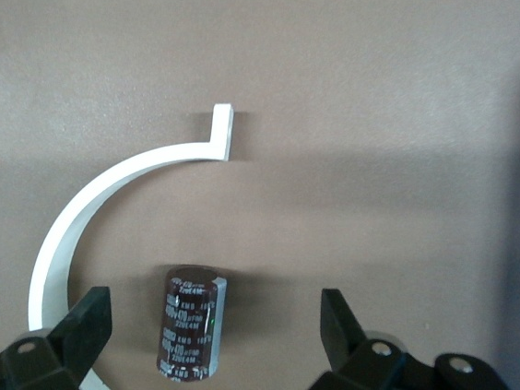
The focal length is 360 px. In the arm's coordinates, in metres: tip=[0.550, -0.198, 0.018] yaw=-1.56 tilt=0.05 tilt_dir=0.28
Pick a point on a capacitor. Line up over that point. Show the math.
Capacitor: at (195, 288)
Going straight down, the gripper lands at: (215, 307)
Error right in the picture ≈ -0.009 m
Error up in the picture ≈ 0.010 m
Picture right, in the arm's axes = (cos(yaw), sin(yaw)) = (cos(-1.56), sin(-1.56)) = (0.011, -1.000)
Picture up, in the arm's axes = (-sin(yaw), cos(yaw)) = (1.000, 0.011)
Move = error right * picture right + error up * picture up = -0.009 * (0.011, -1.000) + 0.010 * (1.000, 0.011) = (0.010, 0.009) m
Goal = tip + move = (0.550, -0.198) + (0.010, 0.009) = (0.560, -0.189) m
Distance to move = sqrt(0.010^2 + 0.009^2) = 0.013 m
Lined up to begin with (within 0.02 m)? 0.013 < 0.02, so yes
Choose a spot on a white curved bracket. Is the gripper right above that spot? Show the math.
White curved bracket: at (47, 297)
Going straight down, the gripper lands at: (215, 307)
Error right in the picture ≈ -0.081 m
Error up in the picture ≈ 0.003 m
Picture right, in the arm's axes = (cos(yaw), sin(yaw)) = (cos(-1.56), sin(-1.56)) = (0.011, -1.000)
Picture up, in the arm's axes = (-sin(yaw), cos(yaw)) = (1.000, 0.011)
Move = error right * picture right + error up * picture up = -0.081 * (0.011, -1.000) + 0.003 * (1.000, 0.011) = (0.002, 0.081) m
Goal = tip + move = (0.550, -0.198) + (0.002, 0.081) = (0.552, -0.117) m
Distance to move = sqrt(0.002^2 + 0.081^2) = 0.081 m
Lined up (within 0.02 m)? 0.081 >= 0.02, so no
